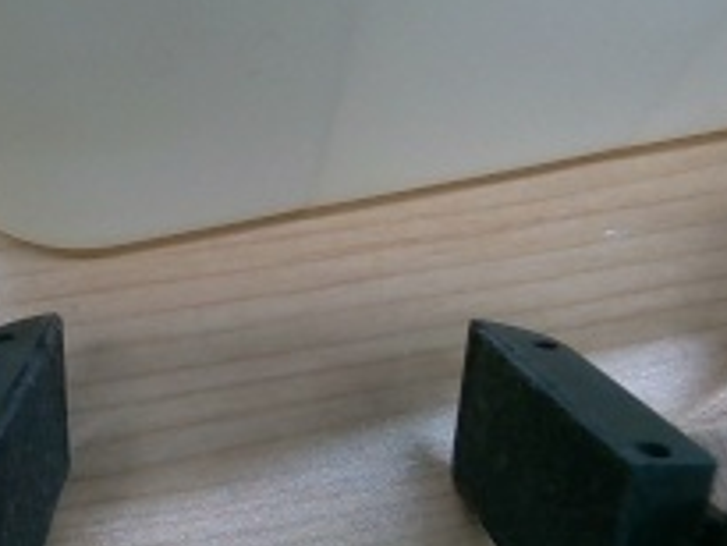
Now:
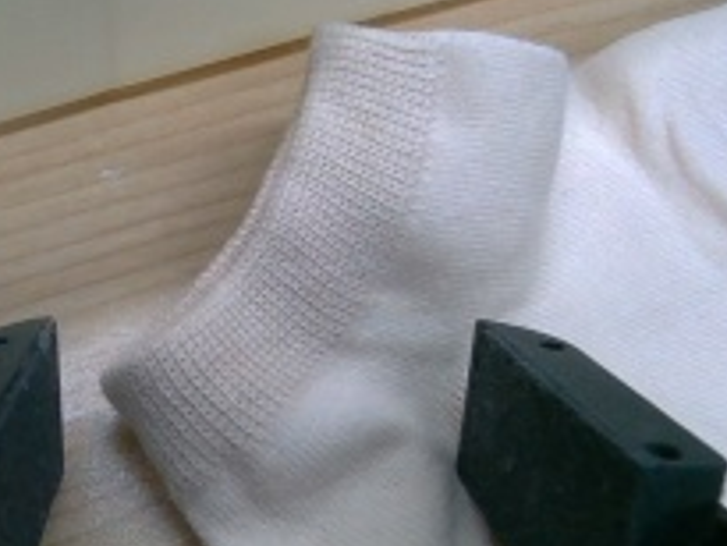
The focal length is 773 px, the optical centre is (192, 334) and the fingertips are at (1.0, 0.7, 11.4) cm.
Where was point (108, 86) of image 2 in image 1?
[618, 145]
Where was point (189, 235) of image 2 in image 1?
[710, 308]
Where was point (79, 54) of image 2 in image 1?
[624, 112]
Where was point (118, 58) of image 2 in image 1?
[650, 117]
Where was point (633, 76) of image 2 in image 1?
out of view
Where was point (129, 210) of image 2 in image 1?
[641, 274]
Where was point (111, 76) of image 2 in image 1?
[629, 134]
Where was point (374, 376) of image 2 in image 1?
out of view
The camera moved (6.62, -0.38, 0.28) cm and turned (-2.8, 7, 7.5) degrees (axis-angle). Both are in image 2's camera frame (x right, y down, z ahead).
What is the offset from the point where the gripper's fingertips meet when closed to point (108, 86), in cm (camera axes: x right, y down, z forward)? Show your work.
In image 1: (618, 145)
Lens distortion: small
Without the rotation = (618, 145) rotated by (2.8, -7, -7.5) degrees = (479, 70)
Shift in x = 479 - 108 = 371 px
Pixels from centre = 479 - 192 = 287 px
Depth = (focal length * move right - pixels from centre * move ahead) / shift = (773 * 6.62 - 287 * 0.28) / 371 = (5117.26 - 80.36) / 371 = 5036.9 / 371 = 13.6 cm
Right of the camera = (x - centre x) * depth / focal length = (108 - 192) * 13.6 / 773 = -1.5 cm
Down from the camera = (y - centre y) * depth / focal length = (86 - 334) * 13.6 / 773 = -4.4 cm
Offset = (right, down, depth) - fingertips = (-1.5, -4.4, 13.6) - (1.0, 0.7, 11.4) = (-2.5, -5.1, 2.2) cm
Between the fingers? no
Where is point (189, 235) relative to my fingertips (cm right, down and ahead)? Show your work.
In image 1: (710, 308)
Lens distortion: small
Without the rotation = (710, 308) rotated by (2.8, -7, -7.5) degrees = (576, 216)
Shift in x = 576 - 189 = 387 px
Pixels from centre = 576 - 192 = 384 px
Depth = (focal length * move right - pixels from centre * move ahead) / shift = (773 * 6.62 - 384 * 0.28) / 387 = (5117.26 - 107.52) / 387 = 5009.74 / 387 = 12.9 cm
Right of the camera = (x - centre x) * depth / focal length = (189 - 192) * 12.9 / 773 = -0.1 cm
Down from the camera = (y - centre y) * depth / focal length = (235 - 334) * 12.9 / 773 = -1.7 cm
Offset = (right, down, depth) - fingertips = (-0.1, -1.7, 12.9) - (1.0, 0.7, 11.4) = (-1.1, -2.4, 1.5) cm
Between the fingers? no
